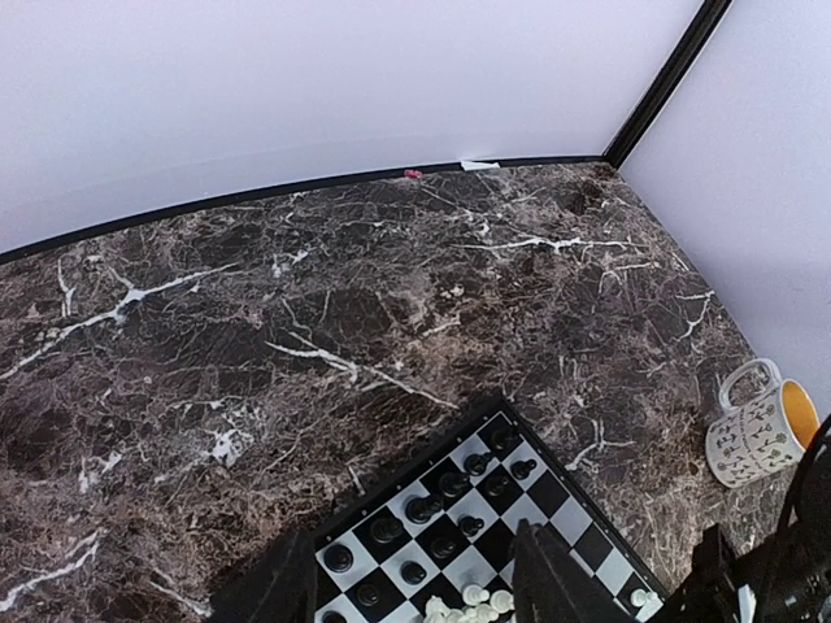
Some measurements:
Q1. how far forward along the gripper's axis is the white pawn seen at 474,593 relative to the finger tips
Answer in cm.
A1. 10

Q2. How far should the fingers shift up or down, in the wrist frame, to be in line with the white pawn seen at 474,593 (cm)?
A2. down by 20

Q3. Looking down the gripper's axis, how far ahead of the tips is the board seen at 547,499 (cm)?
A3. 18

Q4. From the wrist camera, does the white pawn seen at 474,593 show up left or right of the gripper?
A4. right

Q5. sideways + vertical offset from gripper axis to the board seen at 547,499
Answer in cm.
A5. right by 11 and down by 18

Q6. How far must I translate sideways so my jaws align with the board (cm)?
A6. right by 11

